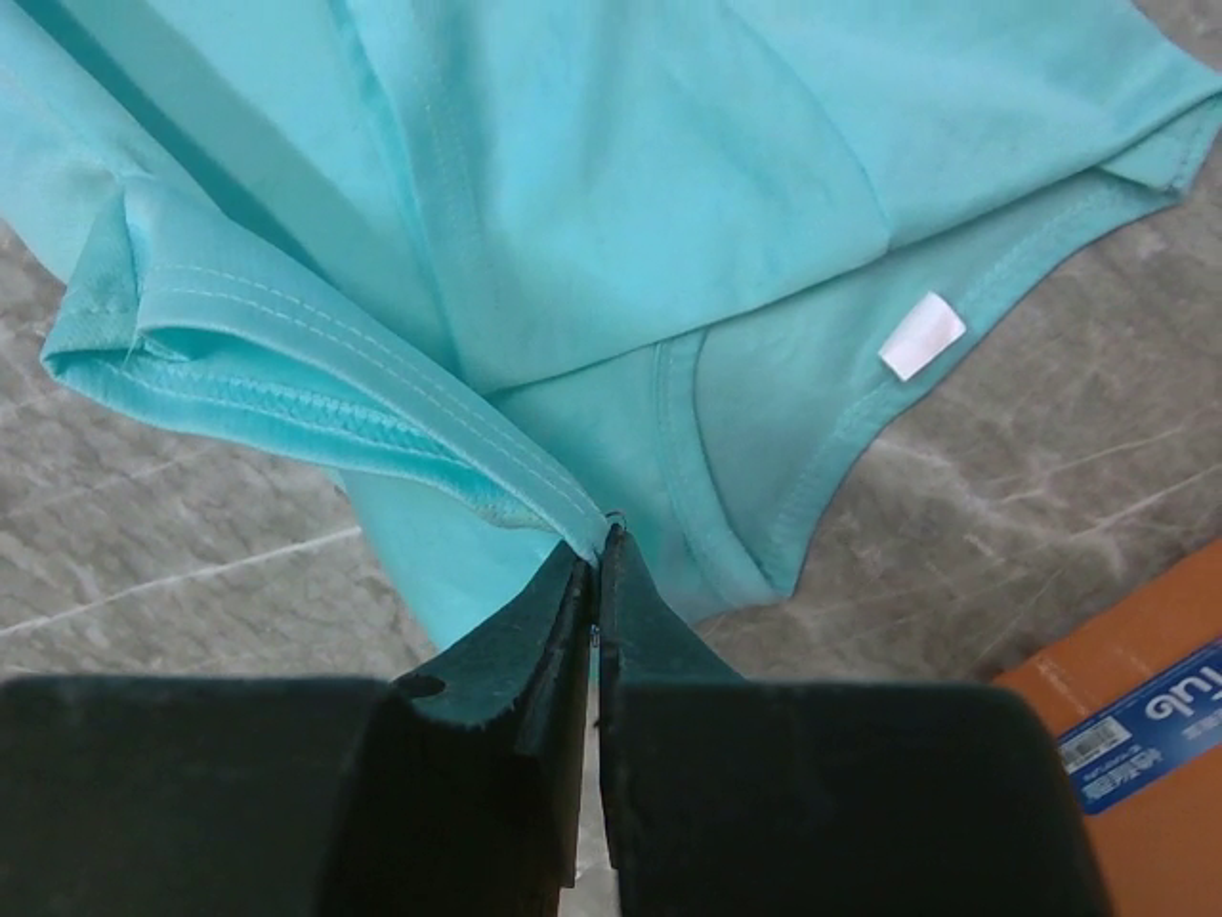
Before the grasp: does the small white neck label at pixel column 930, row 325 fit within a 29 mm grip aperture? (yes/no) Yes
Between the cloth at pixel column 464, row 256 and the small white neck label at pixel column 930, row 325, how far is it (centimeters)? 14.2 cm
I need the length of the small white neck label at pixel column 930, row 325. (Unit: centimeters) 2.5 cm
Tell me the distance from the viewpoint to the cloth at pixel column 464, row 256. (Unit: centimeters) 22.7 cm
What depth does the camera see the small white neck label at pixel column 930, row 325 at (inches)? 8.9 in
